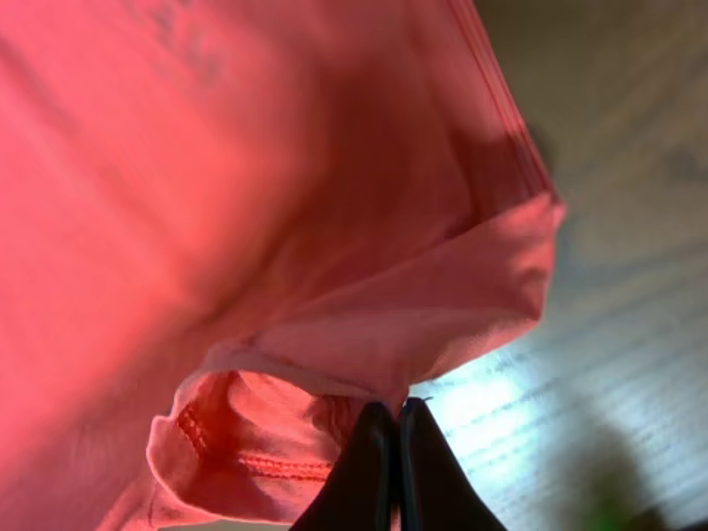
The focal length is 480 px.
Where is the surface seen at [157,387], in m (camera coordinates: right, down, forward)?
(-0.125, 0.078, 0.316)

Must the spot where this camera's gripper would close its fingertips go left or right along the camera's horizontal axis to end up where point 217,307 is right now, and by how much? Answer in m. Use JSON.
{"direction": "left", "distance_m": 0.088}

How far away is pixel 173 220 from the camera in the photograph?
284 millimetres

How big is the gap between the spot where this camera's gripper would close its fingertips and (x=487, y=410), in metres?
0.189

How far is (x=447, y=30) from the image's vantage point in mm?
226

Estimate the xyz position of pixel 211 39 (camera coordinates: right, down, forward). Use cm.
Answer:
(-7.4, -11.8, 25.5)

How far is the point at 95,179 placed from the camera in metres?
0.290

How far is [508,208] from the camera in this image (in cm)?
23.7

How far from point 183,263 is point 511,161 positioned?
19.3cm

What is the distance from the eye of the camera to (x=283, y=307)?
0.918ft

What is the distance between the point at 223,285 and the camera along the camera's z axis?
11.30 inches

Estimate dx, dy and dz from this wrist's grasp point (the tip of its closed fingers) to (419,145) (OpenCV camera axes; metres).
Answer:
(0.026, -0.096, 0.148)

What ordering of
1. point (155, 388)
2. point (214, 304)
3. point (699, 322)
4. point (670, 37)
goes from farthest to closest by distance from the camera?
point (155, 388) > point (214, 304) > point (699, 322) > point (670, 37)

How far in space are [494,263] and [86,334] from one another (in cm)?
25.7

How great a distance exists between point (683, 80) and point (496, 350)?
15.8cm

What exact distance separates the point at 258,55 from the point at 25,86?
14.3 cm

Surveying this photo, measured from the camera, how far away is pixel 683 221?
0.717 ft

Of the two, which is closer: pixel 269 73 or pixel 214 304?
pixel 269 73

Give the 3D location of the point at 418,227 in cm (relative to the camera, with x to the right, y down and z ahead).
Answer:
(3.4, -2.0, 25.2)

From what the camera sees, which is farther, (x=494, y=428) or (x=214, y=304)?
(x=214, y=304)

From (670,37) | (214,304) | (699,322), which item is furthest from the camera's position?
(214,304)

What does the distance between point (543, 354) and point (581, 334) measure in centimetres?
2.3

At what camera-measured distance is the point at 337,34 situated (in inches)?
9.42

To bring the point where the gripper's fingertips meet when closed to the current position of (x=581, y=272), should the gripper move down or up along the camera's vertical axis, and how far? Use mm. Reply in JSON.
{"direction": "up", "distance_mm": 31}

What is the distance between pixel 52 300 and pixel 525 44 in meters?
0.314

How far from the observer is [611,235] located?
0.749 feet

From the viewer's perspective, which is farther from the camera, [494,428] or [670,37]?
[494,428]
